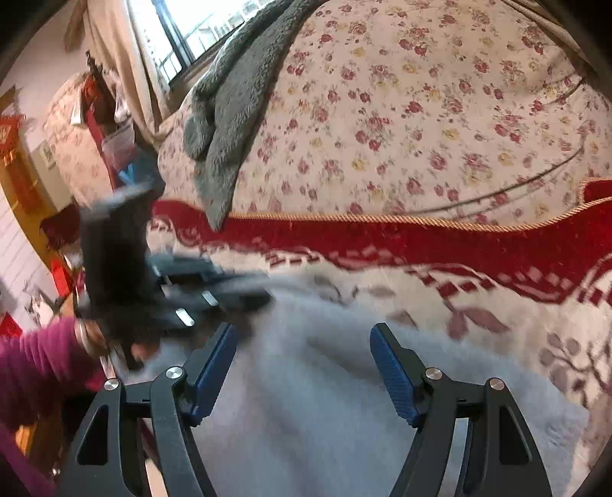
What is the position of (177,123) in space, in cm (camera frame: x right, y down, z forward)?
(-46.1, -51.4, 66.2)

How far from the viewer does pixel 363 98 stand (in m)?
0.34

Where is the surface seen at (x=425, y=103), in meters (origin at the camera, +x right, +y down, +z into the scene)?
(0.207, -0.269, 0.286)

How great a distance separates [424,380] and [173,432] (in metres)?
0.08

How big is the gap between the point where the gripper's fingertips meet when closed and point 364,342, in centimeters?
6.9

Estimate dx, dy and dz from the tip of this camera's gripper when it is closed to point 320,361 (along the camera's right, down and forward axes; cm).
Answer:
(1.3, 4.2, 4.8)

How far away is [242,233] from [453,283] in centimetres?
46.8

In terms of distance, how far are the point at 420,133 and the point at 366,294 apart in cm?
27.6

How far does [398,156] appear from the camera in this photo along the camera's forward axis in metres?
0.34

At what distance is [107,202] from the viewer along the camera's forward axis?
10.7 centimetres

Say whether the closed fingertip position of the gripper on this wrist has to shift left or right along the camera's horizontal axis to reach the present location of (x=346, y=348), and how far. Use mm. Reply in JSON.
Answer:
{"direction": "right", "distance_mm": 33}

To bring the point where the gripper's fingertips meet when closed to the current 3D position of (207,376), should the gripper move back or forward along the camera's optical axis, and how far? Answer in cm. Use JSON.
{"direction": "back", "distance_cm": 5.3}

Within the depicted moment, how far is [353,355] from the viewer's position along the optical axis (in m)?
0.17

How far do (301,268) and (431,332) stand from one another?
0.720 ft

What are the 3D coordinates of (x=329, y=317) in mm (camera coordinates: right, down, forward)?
(23, 46, 196)

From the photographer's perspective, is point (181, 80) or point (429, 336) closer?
point (429, 336)

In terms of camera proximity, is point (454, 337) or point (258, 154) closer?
point (454, 337)

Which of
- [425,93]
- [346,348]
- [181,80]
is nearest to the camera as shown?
[346,348]

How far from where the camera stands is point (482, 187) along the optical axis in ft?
0.87

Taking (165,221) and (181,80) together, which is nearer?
(165,221)

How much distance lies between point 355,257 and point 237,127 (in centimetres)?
40.7

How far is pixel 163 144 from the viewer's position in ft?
2.58

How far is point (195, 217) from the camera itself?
673mm

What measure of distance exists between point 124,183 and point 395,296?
1225mm

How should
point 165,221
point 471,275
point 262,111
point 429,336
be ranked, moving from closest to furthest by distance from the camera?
1. point 429,336
2. point 471,275
3. point 262,111
4. point 165,221

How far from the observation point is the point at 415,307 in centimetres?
23.7

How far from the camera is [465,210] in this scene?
0.29 metres
